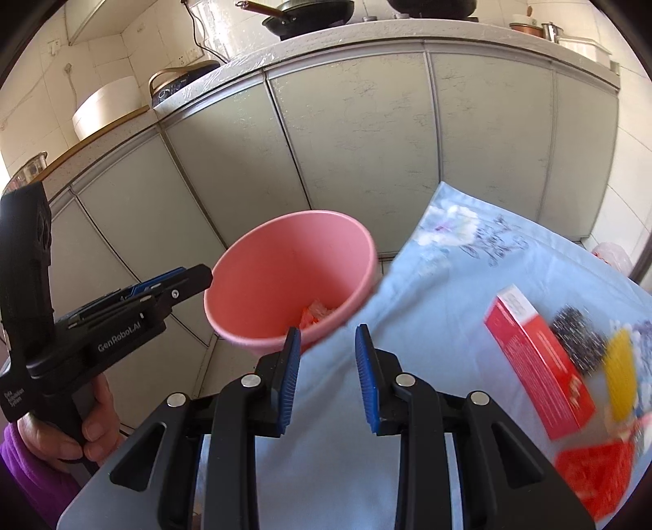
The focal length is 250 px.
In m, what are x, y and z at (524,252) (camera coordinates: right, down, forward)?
(0.220, -0.019, 0.216)

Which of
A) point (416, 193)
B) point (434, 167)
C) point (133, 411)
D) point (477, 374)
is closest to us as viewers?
point (477, 374)

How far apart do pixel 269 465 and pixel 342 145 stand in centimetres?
66.7

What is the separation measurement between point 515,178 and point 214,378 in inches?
46.35

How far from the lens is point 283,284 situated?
431 mm

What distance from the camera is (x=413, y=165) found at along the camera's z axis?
2.025 feet

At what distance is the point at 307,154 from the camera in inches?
24.97

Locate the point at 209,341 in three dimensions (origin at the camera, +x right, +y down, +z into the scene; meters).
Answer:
(-0.407, 0.251, 0.776)

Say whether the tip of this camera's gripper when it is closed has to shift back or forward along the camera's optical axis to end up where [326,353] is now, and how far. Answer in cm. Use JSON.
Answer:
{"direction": "forward", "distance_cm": 8.3}

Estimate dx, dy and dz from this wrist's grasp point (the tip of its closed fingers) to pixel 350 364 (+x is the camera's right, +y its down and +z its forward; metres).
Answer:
(0.019, 0.044, 0.072)

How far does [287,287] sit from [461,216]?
11.96 inches

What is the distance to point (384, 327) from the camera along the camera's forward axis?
218 millimetres

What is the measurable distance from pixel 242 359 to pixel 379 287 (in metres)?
0.69

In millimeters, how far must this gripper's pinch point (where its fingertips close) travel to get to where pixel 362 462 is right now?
110

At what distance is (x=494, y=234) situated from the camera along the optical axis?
0.24 m

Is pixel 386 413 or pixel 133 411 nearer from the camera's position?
pixel 386 413

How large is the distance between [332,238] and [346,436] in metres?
0.27

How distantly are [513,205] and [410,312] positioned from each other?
71.7cm

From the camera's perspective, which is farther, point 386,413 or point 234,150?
point 234,150

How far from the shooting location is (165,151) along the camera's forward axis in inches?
23.76

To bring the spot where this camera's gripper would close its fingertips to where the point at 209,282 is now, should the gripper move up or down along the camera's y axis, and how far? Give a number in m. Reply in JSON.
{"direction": "up", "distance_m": 0.027}

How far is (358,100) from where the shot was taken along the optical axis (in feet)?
1.67

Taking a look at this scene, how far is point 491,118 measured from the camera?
1.519 ft

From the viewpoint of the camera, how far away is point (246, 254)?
0.37 metres

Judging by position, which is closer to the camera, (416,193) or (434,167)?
(434,167)

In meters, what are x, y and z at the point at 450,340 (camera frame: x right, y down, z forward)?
(0.108, 0.062, 0.195)

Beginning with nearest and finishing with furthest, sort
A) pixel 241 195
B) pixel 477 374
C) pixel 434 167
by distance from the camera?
pixel 477 374 < pixel 434 167 < pixel 241 195
